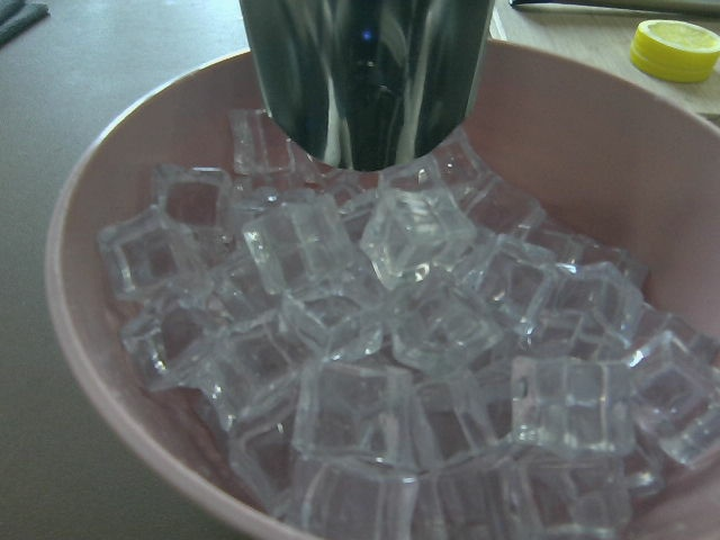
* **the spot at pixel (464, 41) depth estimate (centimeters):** 13.5
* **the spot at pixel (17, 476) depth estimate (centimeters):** 18.3
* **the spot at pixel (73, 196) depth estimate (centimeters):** 13.9
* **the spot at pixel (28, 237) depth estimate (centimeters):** 26.2
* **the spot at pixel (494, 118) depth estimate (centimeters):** 22.7
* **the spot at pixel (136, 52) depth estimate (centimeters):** 40.5
